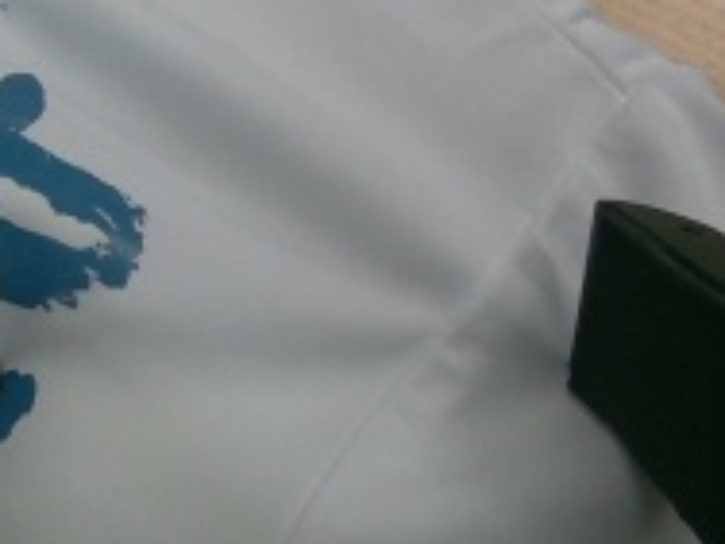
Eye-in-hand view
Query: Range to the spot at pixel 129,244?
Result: Somewhere near 9.7 cm.
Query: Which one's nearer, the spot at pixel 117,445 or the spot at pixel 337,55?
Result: The spot at pixel 117,445 is nearer the lens.
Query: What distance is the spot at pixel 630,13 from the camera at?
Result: Around 13.9 cm.
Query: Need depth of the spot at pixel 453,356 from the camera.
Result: It's roughly 9.8 cm from the lens.
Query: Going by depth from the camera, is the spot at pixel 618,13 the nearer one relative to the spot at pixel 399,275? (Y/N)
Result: N
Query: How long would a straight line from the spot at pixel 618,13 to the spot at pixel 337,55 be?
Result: 5.1 cm or so.
